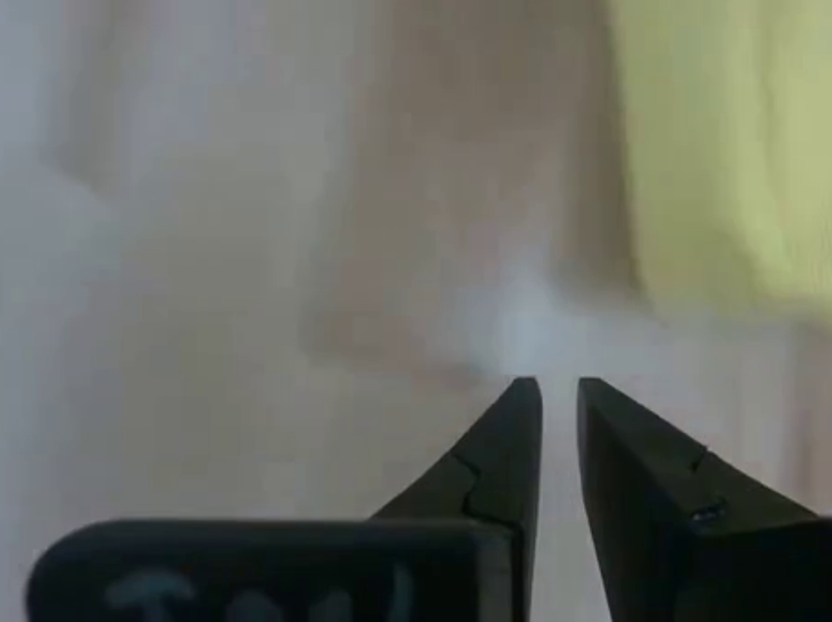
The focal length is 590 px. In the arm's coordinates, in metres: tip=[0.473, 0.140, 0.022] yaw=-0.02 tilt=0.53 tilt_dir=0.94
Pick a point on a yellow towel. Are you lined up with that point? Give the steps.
Yellow towel: pixel (780, 213)
Spot straight below the gripper: (502, 384)
Offset right in the image ~ 0.060 m
Offset up in the image ~ 0.040 m
Image right, in the arm's axes = (cos(yaw), sin(yaw)) = (cos(-0.02), sin(-0.02)) = (1.000, -0.020)
Image up, in the arm's axes = (-sin(yaw), cos(yaw)) = (0.020, 1.000)
Move = offset right * image right + offset up * image up = 0.060 * (1.000, -0.020) + 0.040 * (0.020, 1.000) = (0.061, 0.039) m
New position = tip + move = (0.473, 0.140) + (0.061, 0.039) = (0.534, 0.179) m
Length of the move = sqrt(0.061**2 + 0.039**2) = 0.072 m
Lined up (within 0.02 m)? 0.072 >= 0.02, so no
